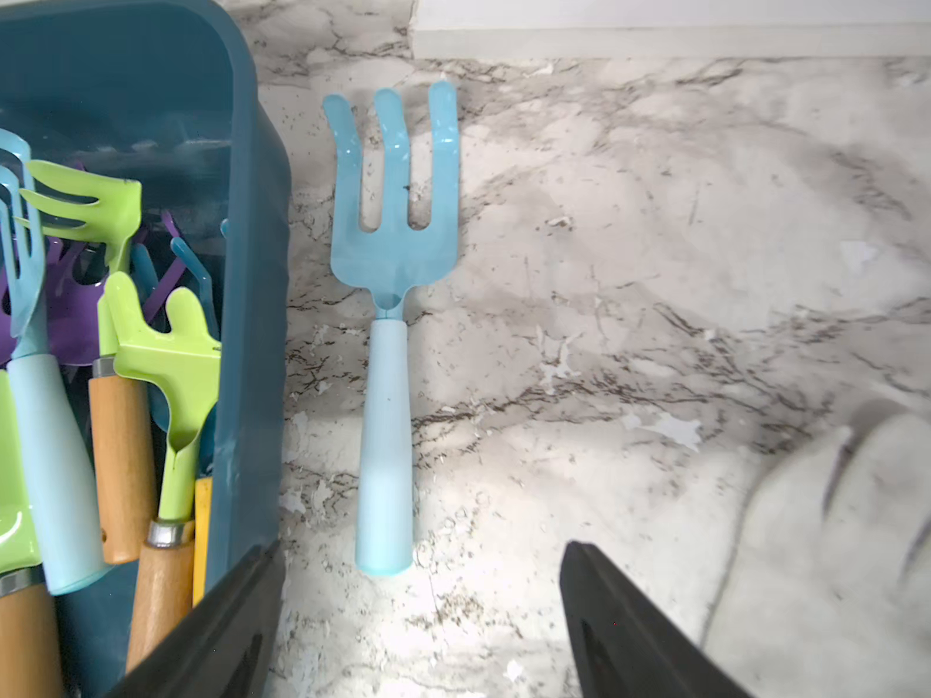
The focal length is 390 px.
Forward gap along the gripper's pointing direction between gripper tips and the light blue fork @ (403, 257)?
128mm.
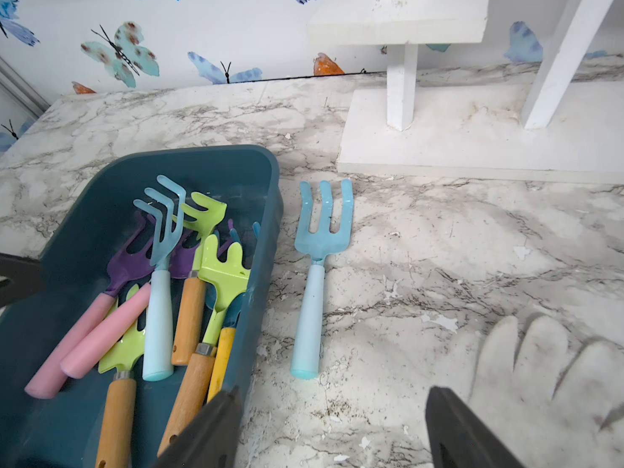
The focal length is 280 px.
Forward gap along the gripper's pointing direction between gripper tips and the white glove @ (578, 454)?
55mm.
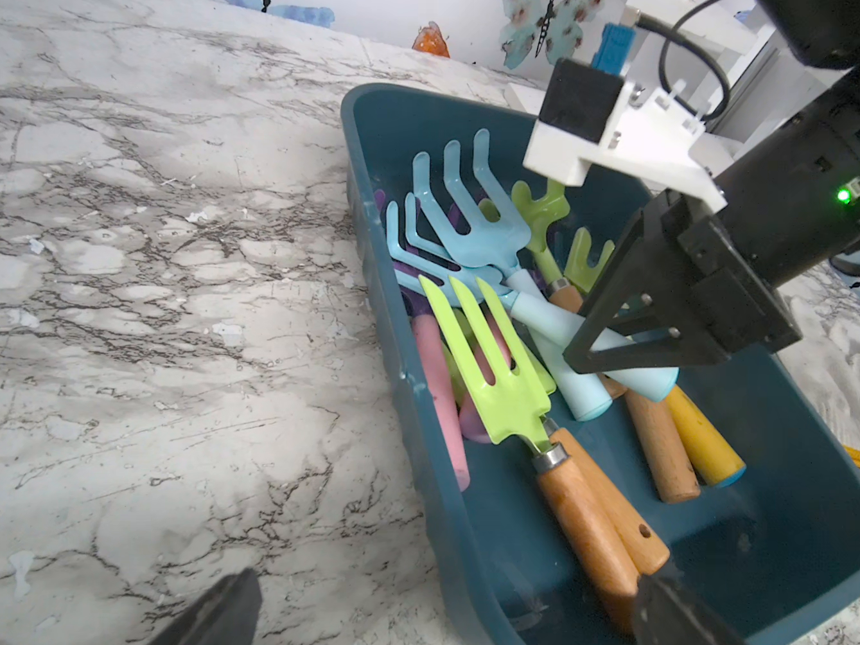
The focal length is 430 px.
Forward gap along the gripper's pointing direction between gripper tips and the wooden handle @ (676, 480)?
131mm.
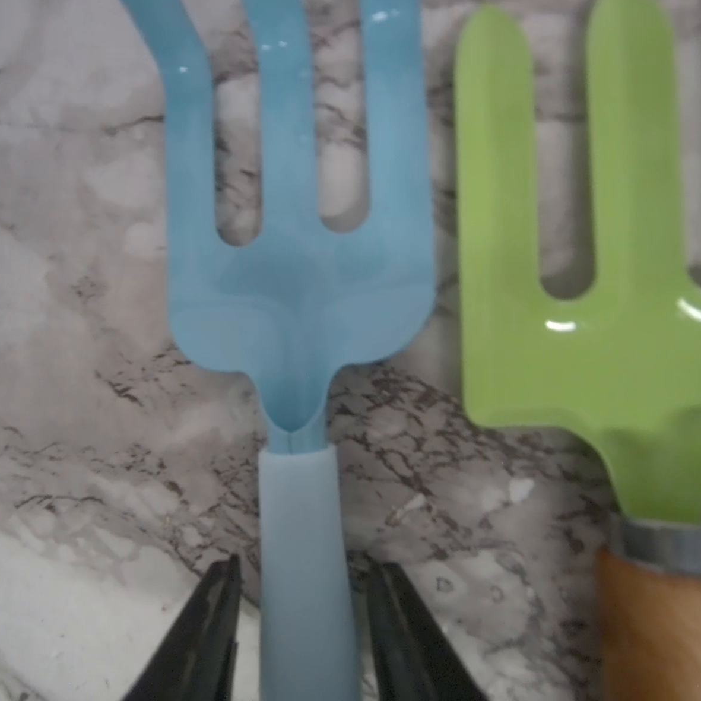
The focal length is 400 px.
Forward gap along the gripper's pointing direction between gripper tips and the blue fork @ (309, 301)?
24mm.
